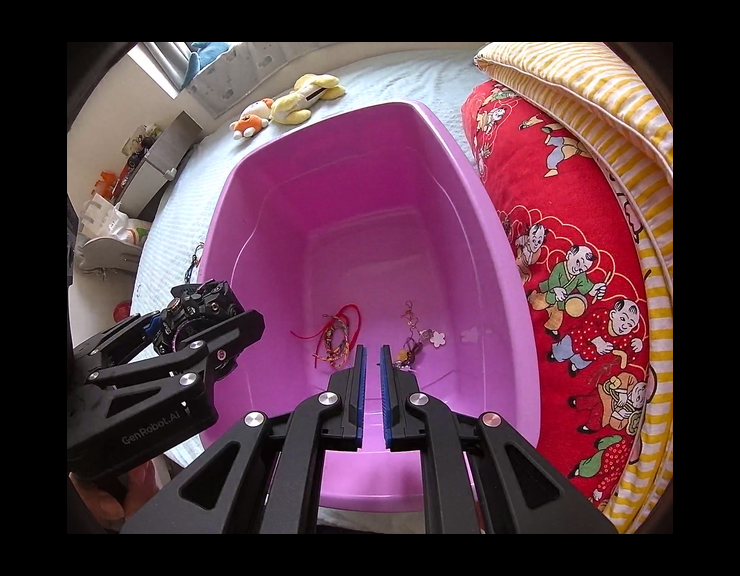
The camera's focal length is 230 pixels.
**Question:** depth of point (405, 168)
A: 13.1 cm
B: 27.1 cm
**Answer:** B

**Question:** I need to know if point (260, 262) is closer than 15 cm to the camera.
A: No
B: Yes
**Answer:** A

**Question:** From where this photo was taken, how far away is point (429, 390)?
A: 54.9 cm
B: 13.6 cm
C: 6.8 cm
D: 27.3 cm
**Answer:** D

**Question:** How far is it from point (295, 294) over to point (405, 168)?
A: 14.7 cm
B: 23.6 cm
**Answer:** B

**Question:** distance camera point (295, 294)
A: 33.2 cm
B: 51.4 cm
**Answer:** A

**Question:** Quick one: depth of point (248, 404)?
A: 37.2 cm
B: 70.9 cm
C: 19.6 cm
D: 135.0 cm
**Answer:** C

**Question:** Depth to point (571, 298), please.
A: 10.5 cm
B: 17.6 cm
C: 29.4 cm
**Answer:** A

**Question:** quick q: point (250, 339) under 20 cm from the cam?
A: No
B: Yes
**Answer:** B

